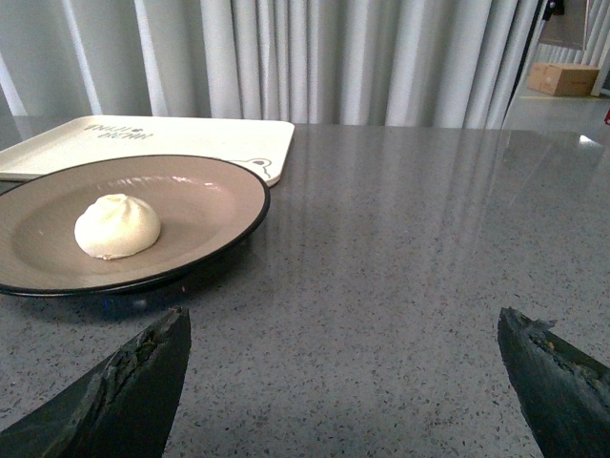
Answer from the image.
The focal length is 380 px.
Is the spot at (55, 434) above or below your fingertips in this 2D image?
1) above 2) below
2
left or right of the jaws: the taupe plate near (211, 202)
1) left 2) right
1
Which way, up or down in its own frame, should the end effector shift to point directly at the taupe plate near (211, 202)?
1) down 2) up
1
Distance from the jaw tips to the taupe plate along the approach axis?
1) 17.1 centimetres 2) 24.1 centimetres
2
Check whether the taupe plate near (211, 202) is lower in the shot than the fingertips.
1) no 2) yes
1
